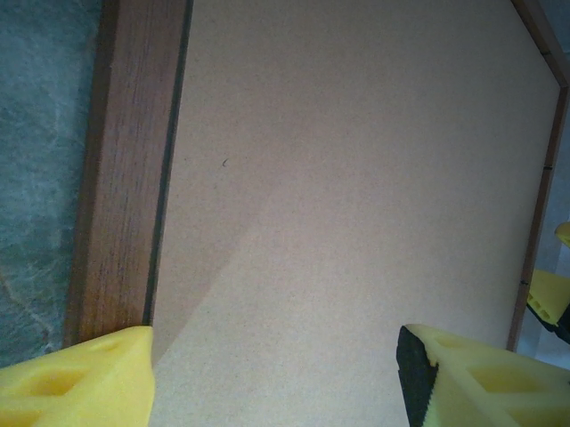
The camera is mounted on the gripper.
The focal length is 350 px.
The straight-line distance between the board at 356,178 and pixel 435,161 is 3.0 in.
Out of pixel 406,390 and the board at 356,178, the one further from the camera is the board at 356,178.
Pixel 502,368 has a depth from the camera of 2.7 in.
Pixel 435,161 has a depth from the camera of 8.3 in.
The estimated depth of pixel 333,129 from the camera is 5.8 in.
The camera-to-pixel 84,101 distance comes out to 3.4 in.
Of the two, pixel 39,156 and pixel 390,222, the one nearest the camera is pixel 39,156.
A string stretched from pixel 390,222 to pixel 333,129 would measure 2.7 in.
